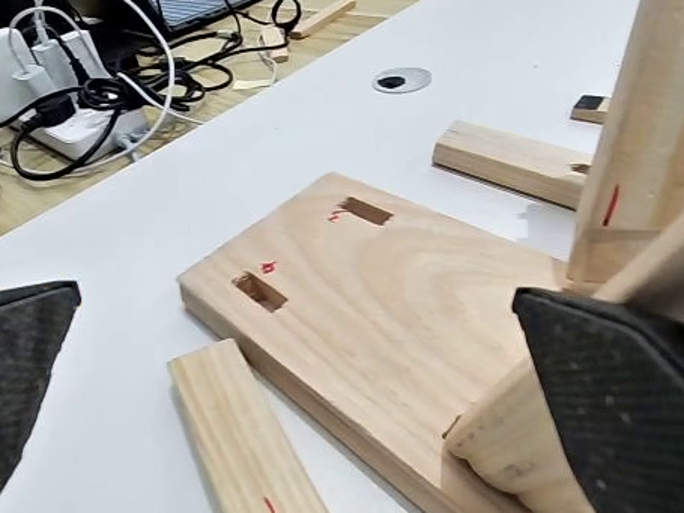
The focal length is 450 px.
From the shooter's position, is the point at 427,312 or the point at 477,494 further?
the point at 427,312

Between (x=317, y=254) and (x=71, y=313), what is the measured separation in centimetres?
19.1

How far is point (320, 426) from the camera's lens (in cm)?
21.8

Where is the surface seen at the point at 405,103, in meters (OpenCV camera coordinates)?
(0.061, -0.152, 0.472)

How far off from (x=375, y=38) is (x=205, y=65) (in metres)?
0.238

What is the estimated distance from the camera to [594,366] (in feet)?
0.240

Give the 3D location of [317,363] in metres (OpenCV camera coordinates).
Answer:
(-0.012, 0.052, 0.217)

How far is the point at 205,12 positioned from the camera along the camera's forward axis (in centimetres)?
77.0

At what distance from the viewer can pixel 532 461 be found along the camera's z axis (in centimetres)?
14.0

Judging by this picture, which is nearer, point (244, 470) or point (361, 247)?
point (244, 470)

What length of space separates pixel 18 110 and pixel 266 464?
1.603 ft

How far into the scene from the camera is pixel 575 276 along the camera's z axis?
22.6cm

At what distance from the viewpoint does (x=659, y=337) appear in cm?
6.4

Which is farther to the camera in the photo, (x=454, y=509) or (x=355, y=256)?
(x=355, y=256)

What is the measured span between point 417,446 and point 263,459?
6.5 cm

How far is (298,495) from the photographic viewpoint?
0.581ft

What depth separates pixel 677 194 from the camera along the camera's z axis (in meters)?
0.199

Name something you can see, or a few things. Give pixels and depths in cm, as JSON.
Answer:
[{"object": "small round cap", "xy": [400, 80], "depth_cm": 51.2}]
